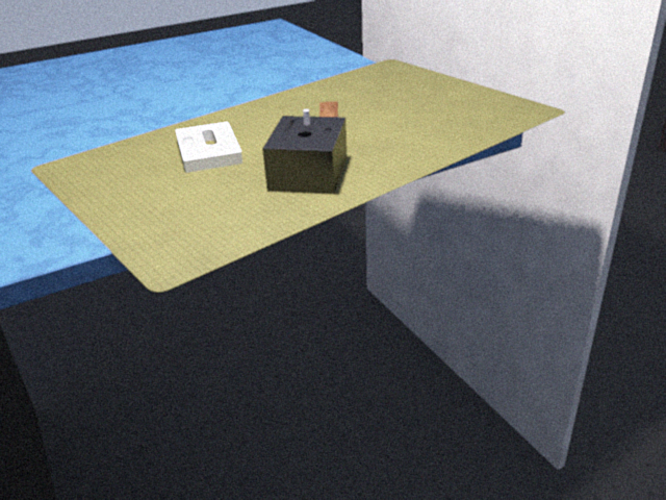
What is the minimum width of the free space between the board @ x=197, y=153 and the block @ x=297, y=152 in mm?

54

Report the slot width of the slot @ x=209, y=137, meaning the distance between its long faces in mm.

18

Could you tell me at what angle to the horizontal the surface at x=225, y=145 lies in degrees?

0

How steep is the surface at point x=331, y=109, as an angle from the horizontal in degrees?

0

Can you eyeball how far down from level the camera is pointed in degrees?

33

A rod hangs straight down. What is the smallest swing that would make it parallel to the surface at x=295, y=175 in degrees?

0

